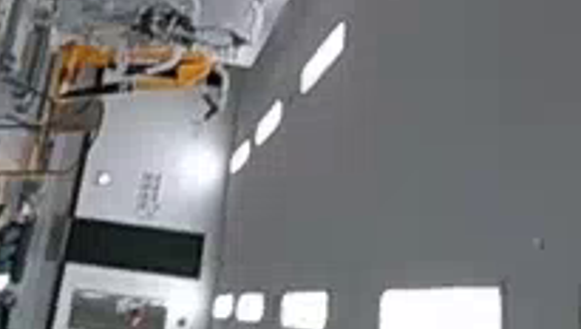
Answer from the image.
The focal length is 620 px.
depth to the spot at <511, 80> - 297.7 centimetres
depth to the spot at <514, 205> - 285.0 centimetres
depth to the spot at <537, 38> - 281.1 centimetres
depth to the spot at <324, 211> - 558.6 centimetres
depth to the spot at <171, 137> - 999.9 centimetres
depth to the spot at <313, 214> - 589.8 centimetres
